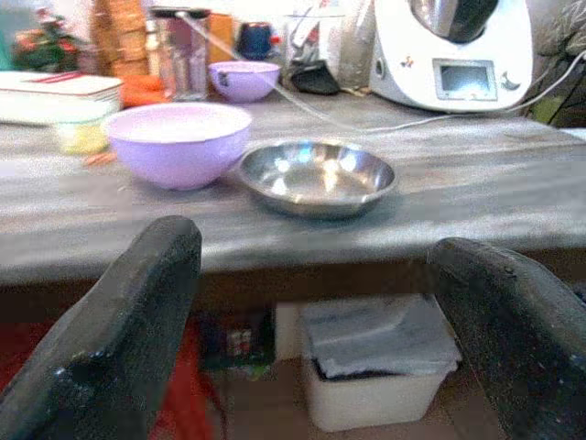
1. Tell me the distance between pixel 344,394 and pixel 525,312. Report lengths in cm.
85.6 cm
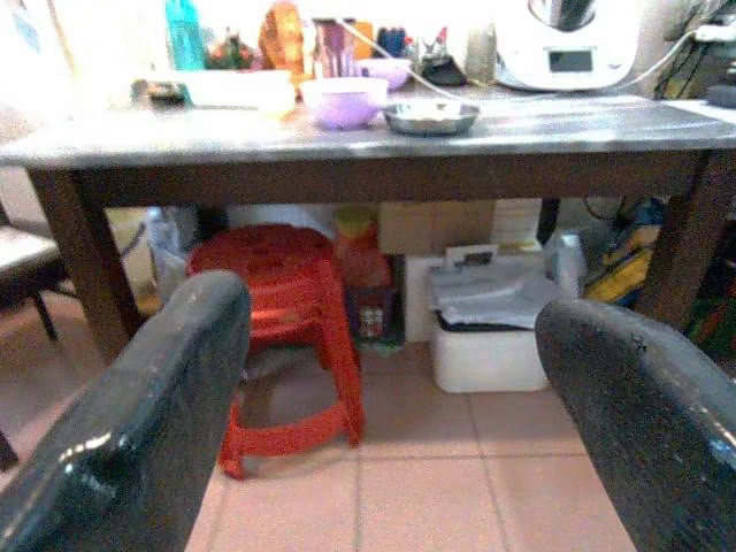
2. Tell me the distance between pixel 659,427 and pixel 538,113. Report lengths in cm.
87.0 cm
